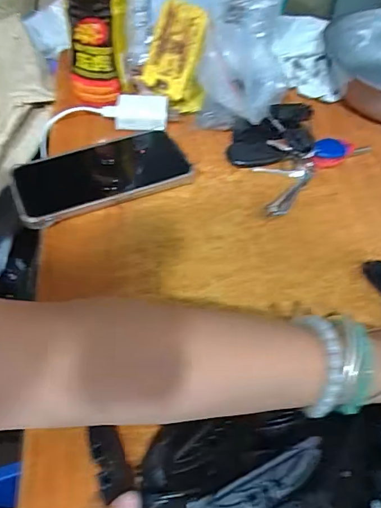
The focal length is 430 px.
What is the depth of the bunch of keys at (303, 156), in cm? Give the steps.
Edges: (270, 217), (362, 147)
Physical size: about 11.6 cm
Size in the image = sqrt((362 - 270)^2 + (217 - 147)^2) = 116 px
Depth = focal length * physical size / size in the image = 430 * 11.6 / 116 = 43.0 cm
